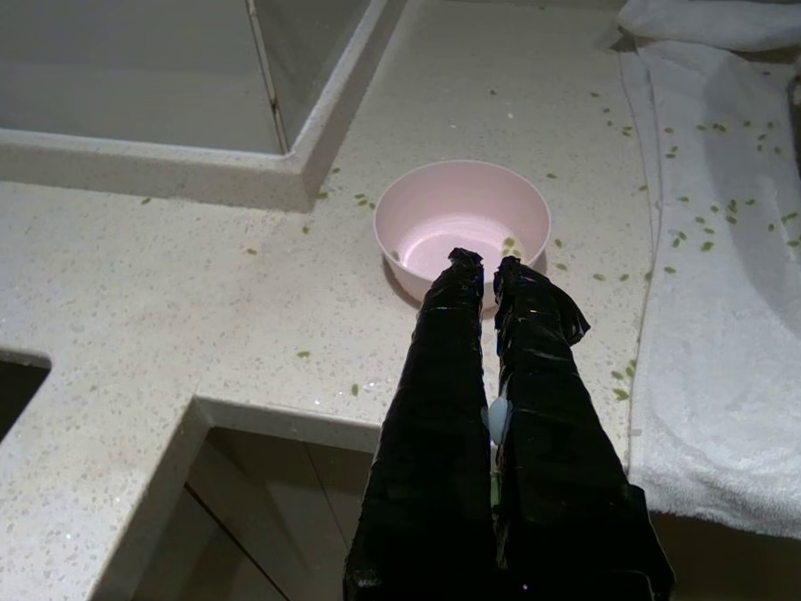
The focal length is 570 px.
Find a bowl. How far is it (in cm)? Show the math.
Position in the image: (460, 204)
Edge pixels: (373, 223), (547, 241)
Apparent size = √((547 − 373)² + (241 − 223)²) = 175 px
Real size ≈ 12.6 cm
Distance = focal length × real size / apparent size = 570 × 12.6 / 175 = 41.0 cm
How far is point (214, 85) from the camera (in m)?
0.404
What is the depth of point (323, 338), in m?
0.389
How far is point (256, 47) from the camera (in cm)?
37.8
